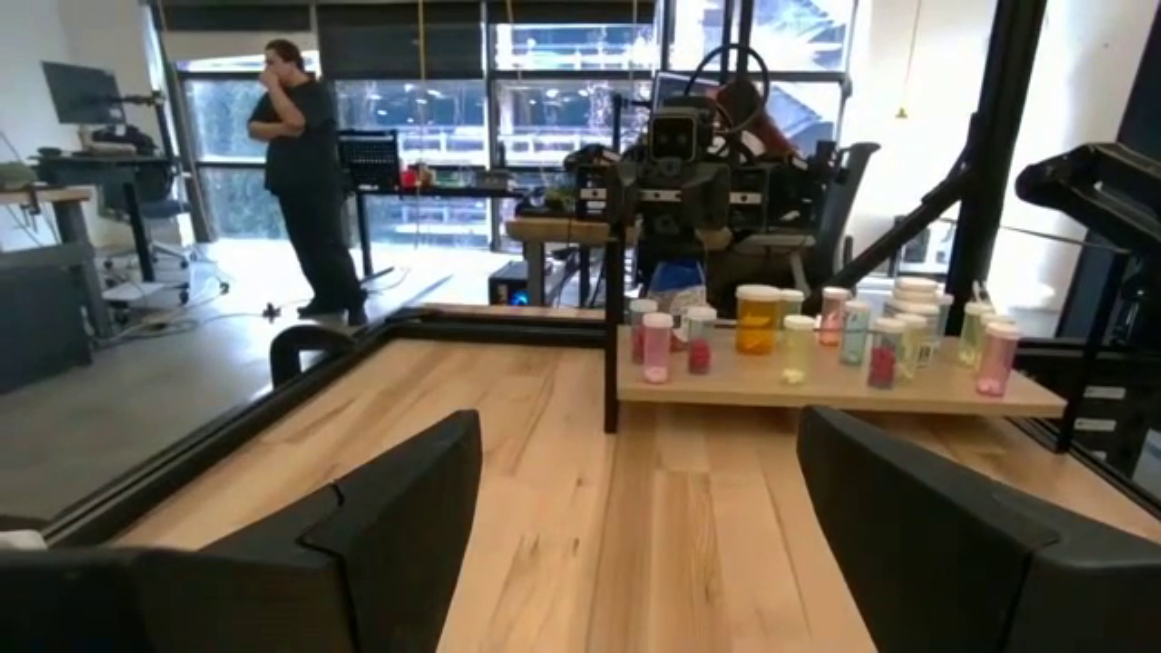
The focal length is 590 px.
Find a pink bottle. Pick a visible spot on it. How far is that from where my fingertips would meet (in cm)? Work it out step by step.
Where the fingertips would meet: pixel (641, 435), depth: about 11.0 cm
Pink bottle: pixel (1002, 336), depth: about 50.4 cm
Ahead = object depth - fingertip depth = 50.4 - 11.0 = 39.4 cm
Right of the fingertips: about 35.0 cm
Down from the fingertips: about -1.5 cm
Total distance = sqrt(ahead^2 + right^2 + down^2) = sqrt(39.4^2 + 35.0^2 + (-1.5)^2) = 52.7 cm
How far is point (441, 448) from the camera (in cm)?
8.6
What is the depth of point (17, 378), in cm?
261.8
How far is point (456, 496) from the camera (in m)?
0.09
